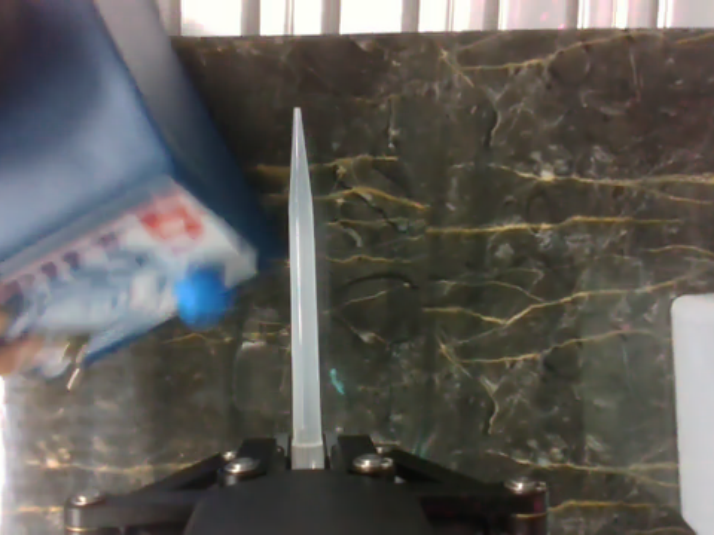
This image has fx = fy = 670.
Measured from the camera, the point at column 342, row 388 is 0.348 m away.
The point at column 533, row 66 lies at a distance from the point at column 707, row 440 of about 0.194 m.
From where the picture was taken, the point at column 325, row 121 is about 0.336 m away.
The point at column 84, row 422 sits 0.347 m from the camera.
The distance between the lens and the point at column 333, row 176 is 0.339 m.
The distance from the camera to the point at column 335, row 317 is 0.345 m.
